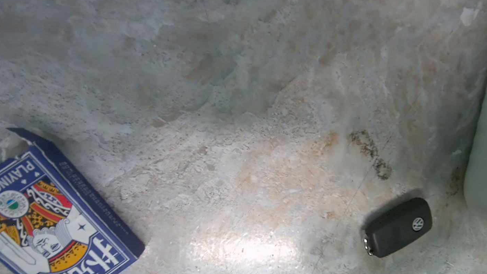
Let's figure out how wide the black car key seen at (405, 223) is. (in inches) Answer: 1.4 inches
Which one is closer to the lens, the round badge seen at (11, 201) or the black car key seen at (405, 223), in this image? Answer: the round badge
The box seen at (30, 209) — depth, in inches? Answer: 5.4 inches
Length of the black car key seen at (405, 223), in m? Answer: 0.068 metres
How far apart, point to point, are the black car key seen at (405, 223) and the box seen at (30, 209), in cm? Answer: 27.0 centimetres
